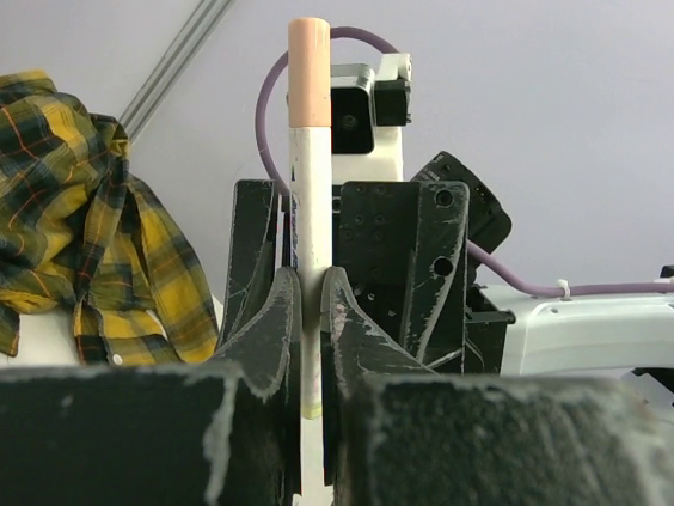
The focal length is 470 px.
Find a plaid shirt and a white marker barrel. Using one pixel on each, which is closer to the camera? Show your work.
Plaid shirt: pixel (44, 224), depth ≈ 49.0 cm
White marker barrel: pixel (307, 34), depth ≈ 12.9 cm
Compare the depths: 12.9 < 49.0
Closer: white marker barrel
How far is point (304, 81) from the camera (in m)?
0.132
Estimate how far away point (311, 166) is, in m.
0.136
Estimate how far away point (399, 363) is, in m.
0.077
